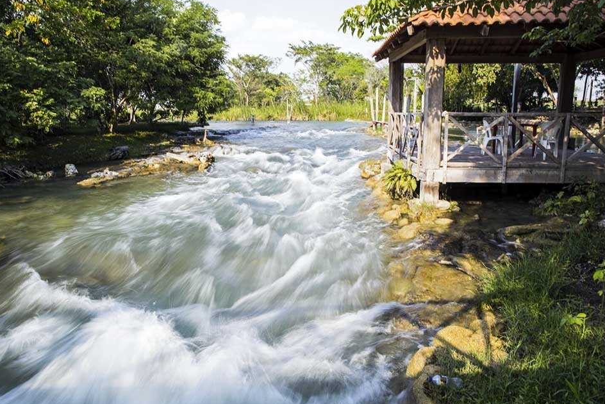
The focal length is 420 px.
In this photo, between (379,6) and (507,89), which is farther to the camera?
(507,89)

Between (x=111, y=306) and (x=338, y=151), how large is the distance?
52.8ft

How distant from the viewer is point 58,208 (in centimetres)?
1066

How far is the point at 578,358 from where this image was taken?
3.47 m

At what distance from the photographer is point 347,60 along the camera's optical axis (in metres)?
59.6

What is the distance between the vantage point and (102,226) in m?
9.26

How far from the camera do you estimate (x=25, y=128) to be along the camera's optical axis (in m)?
15.0

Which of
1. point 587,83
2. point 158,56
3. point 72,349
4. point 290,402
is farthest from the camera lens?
point 587,83

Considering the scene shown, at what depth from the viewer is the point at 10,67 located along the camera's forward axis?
1263 cm

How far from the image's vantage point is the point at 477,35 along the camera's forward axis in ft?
25.0

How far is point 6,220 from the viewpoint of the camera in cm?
960

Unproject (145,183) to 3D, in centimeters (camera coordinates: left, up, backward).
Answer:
(530, 64, -1417)

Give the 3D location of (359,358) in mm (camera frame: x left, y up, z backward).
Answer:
(-594, -1628, -4425)

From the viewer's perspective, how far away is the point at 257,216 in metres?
9.87

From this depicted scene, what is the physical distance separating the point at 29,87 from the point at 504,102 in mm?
31886

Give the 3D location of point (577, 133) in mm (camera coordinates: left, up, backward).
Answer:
(-13381, 3330, -20933)

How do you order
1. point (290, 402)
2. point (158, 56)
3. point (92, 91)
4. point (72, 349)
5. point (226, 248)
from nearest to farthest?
point (290, 402)
point (72, 349)
point (226, 248)
point (92, 91)
point (158, 56)

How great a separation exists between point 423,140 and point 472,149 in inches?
179

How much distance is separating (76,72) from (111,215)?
9886 mm

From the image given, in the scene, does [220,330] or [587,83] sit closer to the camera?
[220,330]

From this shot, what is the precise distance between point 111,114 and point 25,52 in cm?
825

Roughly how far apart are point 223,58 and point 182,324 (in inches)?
1007

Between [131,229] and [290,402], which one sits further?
[131,229]
